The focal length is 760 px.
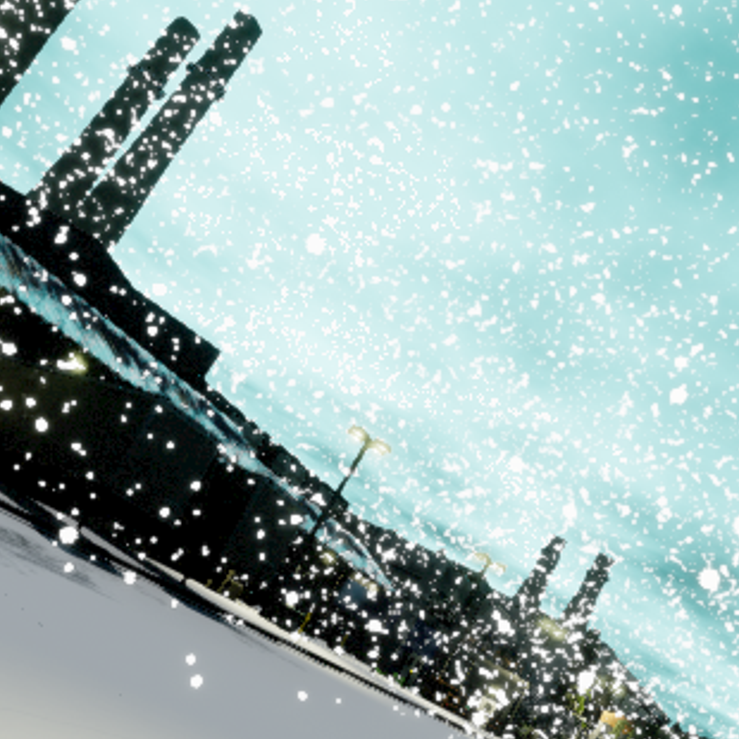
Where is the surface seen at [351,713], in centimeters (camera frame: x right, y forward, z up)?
(-46, 1934, -928)

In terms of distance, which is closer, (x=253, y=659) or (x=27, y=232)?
(x=253, y=659)

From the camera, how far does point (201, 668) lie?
13.2 meters

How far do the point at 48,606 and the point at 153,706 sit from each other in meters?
3.27

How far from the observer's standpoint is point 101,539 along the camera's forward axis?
25327 millimetres

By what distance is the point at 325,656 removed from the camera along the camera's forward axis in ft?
106

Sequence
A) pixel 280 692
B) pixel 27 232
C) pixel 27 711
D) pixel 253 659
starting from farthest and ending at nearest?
pixel 27 232 > pixel 253 659 > pixel 280 692 > pixel 27 711

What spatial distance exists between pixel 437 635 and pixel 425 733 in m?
34.1

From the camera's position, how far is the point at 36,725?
19.9 ft

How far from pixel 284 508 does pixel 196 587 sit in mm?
6697

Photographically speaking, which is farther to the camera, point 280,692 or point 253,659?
point 253,659

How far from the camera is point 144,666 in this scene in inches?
421

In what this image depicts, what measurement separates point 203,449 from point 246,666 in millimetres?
6849

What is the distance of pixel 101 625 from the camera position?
39.3 feet

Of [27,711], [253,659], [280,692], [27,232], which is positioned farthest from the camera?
[27,232]

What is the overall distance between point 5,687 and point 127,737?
1225 millimetres

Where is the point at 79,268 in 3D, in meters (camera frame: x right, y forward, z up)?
(-12.49, 34.83, 4.05)

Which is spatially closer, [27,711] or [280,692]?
[27,711]

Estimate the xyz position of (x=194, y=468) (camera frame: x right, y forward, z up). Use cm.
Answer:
(-489, 2162, -296)

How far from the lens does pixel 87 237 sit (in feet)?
114

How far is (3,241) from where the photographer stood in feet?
103

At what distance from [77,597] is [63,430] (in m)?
9.29

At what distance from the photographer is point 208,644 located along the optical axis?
1690cm
